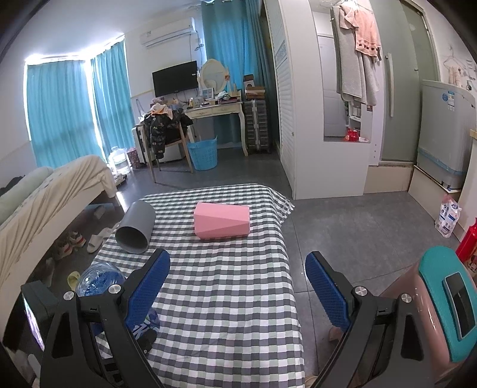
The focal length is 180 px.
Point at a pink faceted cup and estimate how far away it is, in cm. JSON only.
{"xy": [222, 221], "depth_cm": 31.6}
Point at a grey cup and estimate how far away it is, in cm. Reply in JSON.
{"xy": [136, 226], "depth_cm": 30.0}
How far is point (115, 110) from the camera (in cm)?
258.9
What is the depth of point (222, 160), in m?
2.292
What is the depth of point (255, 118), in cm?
208.6
